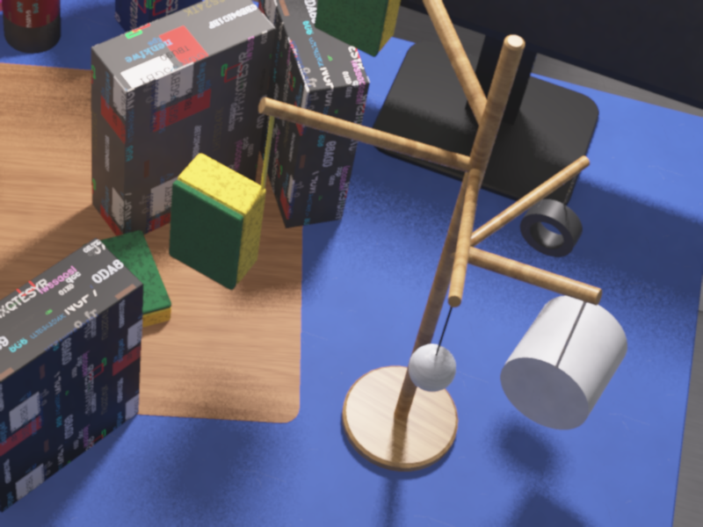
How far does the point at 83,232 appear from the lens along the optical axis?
1.57 meters

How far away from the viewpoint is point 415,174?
1.67 meters

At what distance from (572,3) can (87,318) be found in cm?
57.8

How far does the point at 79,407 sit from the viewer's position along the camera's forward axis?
4.467ft

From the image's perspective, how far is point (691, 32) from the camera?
1.52m

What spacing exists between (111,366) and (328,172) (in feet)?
1.03

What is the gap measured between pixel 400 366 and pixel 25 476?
0.36 meters

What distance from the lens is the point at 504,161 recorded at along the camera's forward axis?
5.508 ft

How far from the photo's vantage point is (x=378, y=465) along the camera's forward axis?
1.46m

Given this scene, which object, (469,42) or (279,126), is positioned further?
(469,42)

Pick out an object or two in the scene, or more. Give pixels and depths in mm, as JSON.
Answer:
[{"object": "box", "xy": [176, 106], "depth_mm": 1445}, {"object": "monitor", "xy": [542, 108], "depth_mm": 1728}]

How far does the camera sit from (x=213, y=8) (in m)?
1.45

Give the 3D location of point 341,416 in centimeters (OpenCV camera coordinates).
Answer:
(-0.9, 14.2, 148.8)

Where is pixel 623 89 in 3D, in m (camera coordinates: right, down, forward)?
(0.516, -0.331, 3.049)

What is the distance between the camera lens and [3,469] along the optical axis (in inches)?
52.44

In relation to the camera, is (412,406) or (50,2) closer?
(412,406)

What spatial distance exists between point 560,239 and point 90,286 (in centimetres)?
41.4

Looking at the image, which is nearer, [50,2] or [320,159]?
[320,159]
